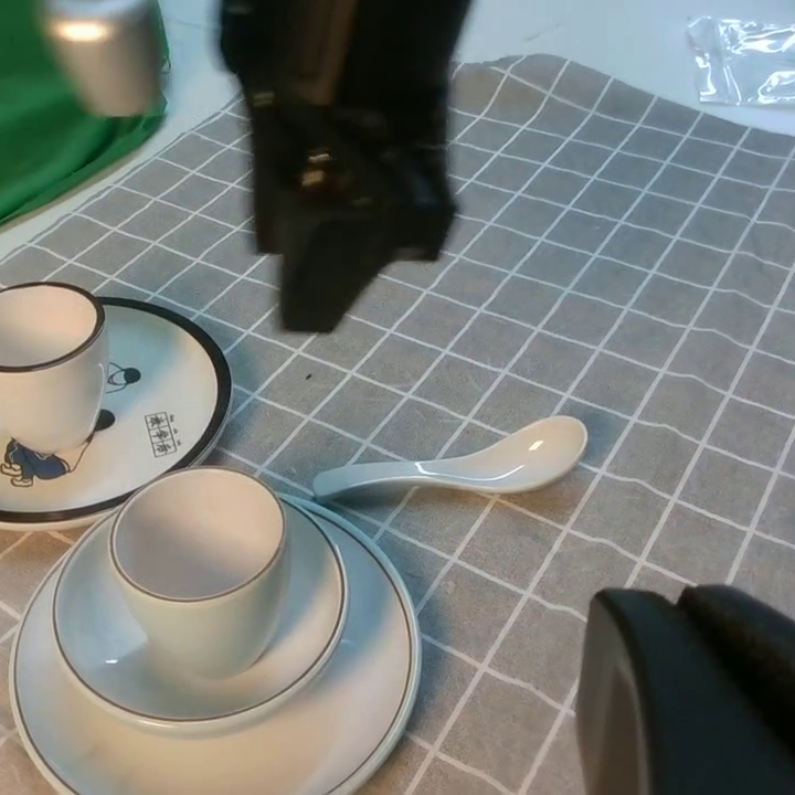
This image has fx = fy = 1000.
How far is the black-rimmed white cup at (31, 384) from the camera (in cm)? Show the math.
Actual size ≈ 9.2 cm
Edges: (31, 283), (31, 451)
Apparent size = 451 − 283 = 168 px
Depth = focal length × actual size / apparent size = 1000 × 9.2 / 168 = 54.8 cm
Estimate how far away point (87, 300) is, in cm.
53.4
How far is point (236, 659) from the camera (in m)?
0.412
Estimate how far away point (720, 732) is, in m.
0.087
